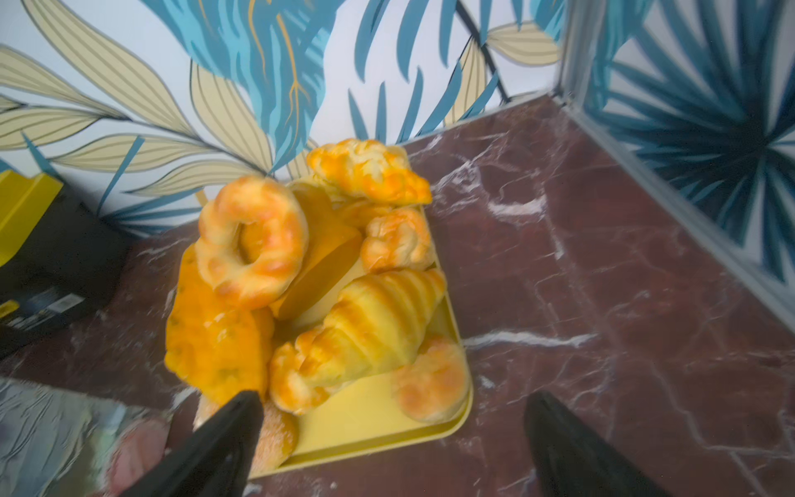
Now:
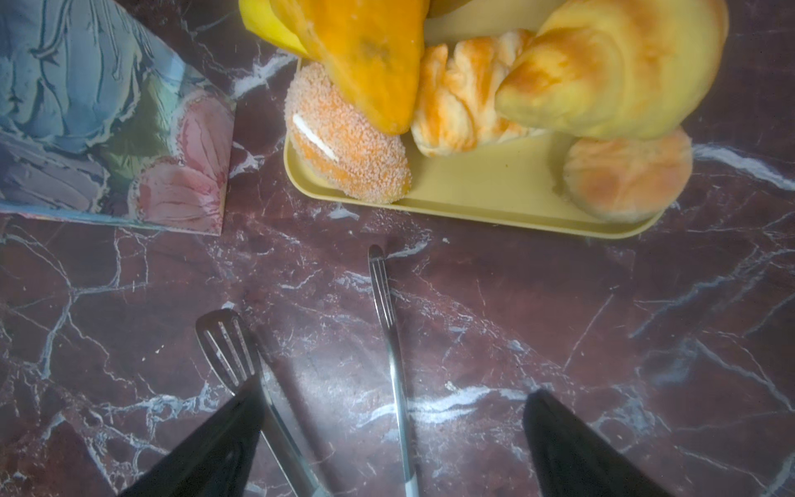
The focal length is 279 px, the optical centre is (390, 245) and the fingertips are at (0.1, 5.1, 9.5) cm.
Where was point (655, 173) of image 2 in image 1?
[435, 379]
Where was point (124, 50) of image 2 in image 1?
[76, 422]
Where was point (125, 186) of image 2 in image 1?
out of view
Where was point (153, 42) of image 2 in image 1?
[102, 405]
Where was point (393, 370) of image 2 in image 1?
out of view
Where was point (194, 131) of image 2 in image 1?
[124, 458]
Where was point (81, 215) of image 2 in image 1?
out of view
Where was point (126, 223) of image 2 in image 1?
out of view
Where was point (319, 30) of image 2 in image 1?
[191, 377]
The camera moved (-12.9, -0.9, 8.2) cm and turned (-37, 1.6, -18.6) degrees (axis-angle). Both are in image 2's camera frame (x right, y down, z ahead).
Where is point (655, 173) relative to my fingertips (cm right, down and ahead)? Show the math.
In image 1: (435, 379)
Lens distortion: small
Without the rotation = (435, 379) rotated by (37, -1.6, 18.6) degrees = (411, 197)
Shift in x = 411 − 655 = -244 px
Pixels from centre = 411 − 390 = 21 px
Depth = (focal length × move right − pixels from centre × move ahead) / shift = (279 × (-12.9) − 21 × 8.2) / (-244) = (-3599.1 − 172.2) / (-244) = -3771.3 / (-244) = 15.5 cm
Right of the camera ≈ 14.7 cm
Down from the camera ≈ -3.7 cm
Offset = (right, down, depth) − fingertips = (14.7, -3.7, 15.5) − (0.1, 5.1, 9.5) = (14.6, -8.8, 6.0) cm
Would the fingertips close on that exact spot? no
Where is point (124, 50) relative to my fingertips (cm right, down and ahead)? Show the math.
In image 1: (76, 422)
Lens distortion: small, but non-square pixels can throw off triangulation
Depth ≈ 15.9 cm
Right of the camera ≈ -15.2 cm
Down from the camera ≈ -10.4 cm
Offset = (right, down, depth) − fingertips = (-15.2, -10.4, 15.9) − (0.1, 5.1, 9.5) = (-15.3, -15.5, 6.4) cm
Would the fingertips close on that exact spot? no
